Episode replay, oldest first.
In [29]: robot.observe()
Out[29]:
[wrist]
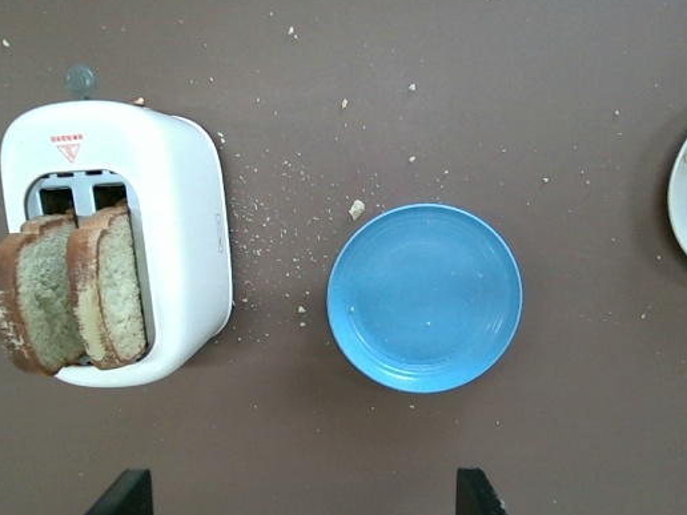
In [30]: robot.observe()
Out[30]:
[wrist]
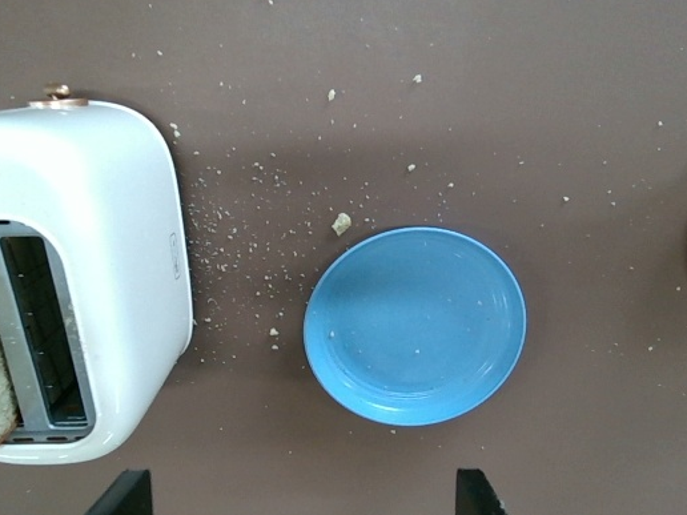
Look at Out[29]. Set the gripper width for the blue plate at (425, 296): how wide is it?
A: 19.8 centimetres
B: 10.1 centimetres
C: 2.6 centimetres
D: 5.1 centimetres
A
